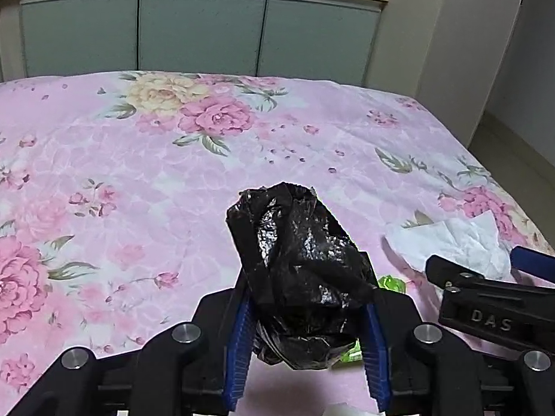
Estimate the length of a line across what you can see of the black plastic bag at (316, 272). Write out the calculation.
True size ≈ 3.4 cm
Opposite edges: (249, 287), (368, 261)
Size in pixels = √((368 - 249)² + (287 - 261)²) = 122 px
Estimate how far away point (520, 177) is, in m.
1.830
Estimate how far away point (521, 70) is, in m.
2.001
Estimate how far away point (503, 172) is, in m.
1.838
